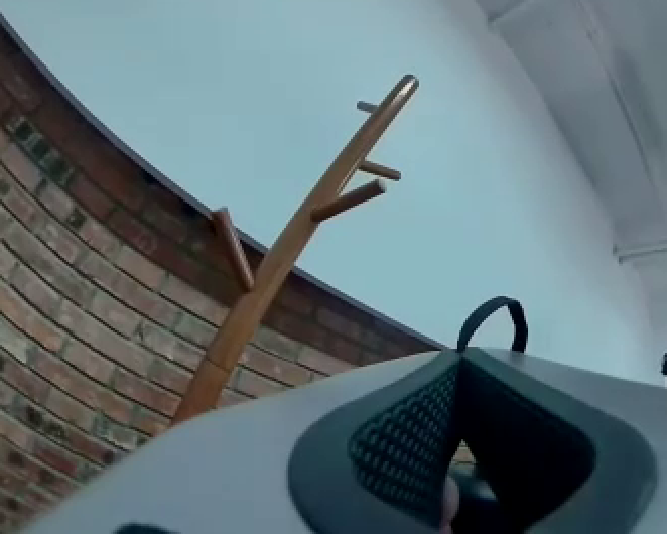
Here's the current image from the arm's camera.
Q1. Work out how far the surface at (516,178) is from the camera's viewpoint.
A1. 125 centimeters

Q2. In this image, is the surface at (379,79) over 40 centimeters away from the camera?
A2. yes

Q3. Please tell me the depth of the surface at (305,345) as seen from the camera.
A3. 85 centimeters

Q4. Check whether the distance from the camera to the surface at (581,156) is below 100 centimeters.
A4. no

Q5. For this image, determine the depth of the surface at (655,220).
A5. 174 centimeters

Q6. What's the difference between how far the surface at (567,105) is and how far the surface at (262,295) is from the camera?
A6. 110 centimeters

